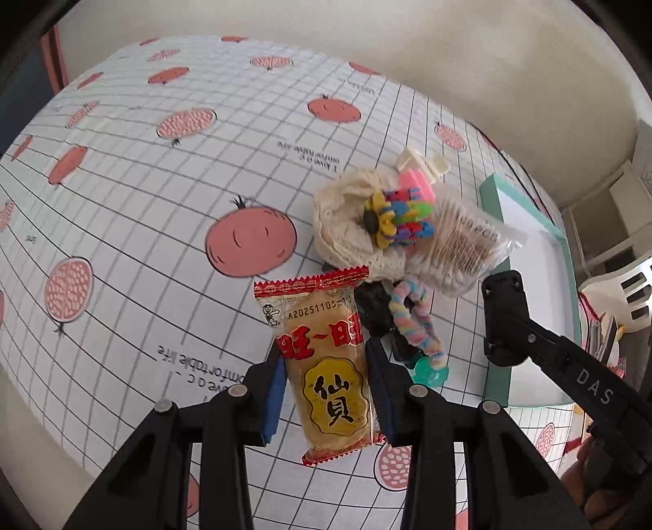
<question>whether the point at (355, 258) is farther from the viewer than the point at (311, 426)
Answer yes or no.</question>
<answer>yes</answer>
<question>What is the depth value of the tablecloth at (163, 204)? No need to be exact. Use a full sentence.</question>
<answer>The camera sees the tablecloth at (163, 204) at a depth of 168 mm.</answer>
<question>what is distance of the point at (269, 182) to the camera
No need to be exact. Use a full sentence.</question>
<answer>The camera is separated from the point at (269, 182) by 199 mm.</answer>
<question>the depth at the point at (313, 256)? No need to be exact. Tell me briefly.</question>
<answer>The point at (313, 256) is at a depth of 185 mm.</answer>
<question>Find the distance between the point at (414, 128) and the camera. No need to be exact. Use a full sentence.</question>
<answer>The camera is separated from the point at (414, 128) by 295 mm.</answer>
